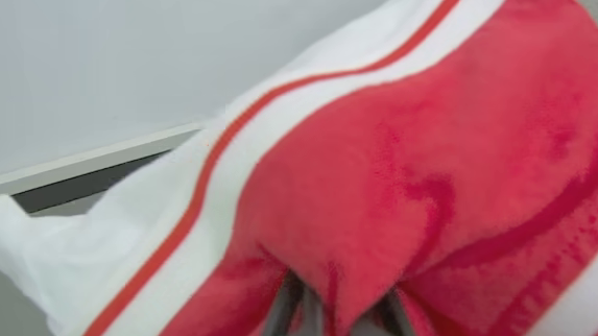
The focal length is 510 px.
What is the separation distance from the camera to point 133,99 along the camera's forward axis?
64.1 cm

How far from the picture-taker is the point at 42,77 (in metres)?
0.569

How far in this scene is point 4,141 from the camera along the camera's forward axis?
1.930ft

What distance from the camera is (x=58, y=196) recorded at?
66.0 cm

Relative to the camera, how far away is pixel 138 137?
2.220ft

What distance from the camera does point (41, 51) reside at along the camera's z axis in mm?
553

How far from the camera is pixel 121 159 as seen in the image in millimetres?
674

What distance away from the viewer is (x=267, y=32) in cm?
68.3

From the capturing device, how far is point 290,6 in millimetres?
677

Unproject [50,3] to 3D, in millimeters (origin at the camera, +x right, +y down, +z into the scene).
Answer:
(-243, -161, 531)

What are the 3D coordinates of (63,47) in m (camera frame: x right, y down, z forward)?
(-0.246, -0.125, 0.562)
